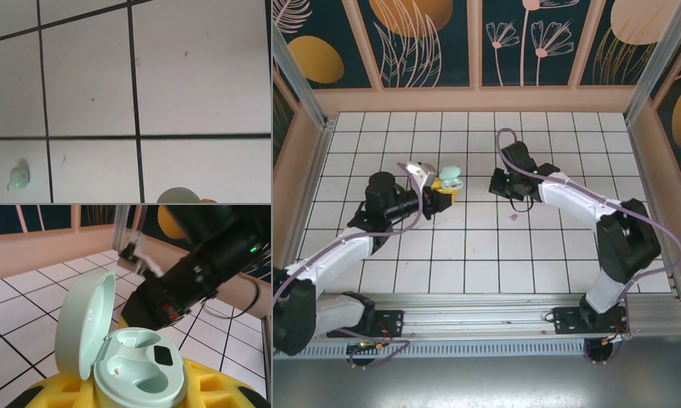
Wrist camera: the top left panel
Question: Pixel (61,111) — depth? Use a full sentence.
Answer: Pixel (61,111) appears at a camera distance of 27.4 cm.

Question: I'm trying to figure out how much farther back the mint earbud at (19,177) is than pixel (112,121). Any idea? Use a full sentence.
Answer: Taking pixel (112,121) as the reference, the mint earbud at (19,177) is farther away by 5.1 cm.

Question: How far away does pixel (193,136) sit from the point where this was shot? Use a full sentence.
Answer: Pixel (193,136) sits 20.3 cm from the camera.

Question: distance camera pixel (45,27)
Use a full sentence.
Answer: The estimated depth of pixel (45,27) from the camera is 28.4 cm.

